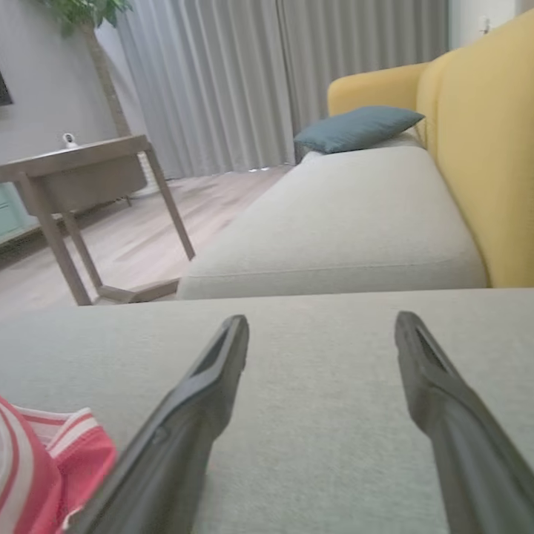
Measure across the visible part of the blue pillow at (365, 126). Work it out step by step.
Real size ≈ 51.2 cm
Edge pixels: (305, 146), (414, 111)
Size in the image = √((414 - 305)² + (146 - 111)²) = 114 px
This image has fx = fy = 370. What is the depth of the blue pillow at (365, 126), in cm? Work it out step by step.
Distance from the camera = focal length · real size / size in the image = 370 · 51.2 / 114 = 166.2 cm
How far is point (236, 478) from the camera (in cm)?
22.9
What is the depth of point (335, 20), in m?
3.09
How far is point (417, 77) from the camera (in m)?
2.40
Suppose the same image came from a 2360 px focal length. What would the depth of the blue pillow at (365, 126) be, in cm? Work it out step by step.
Distance from the camera = focal length · real size / size in the image = 2360 · 51.2 / 114 = 1059.9 cm
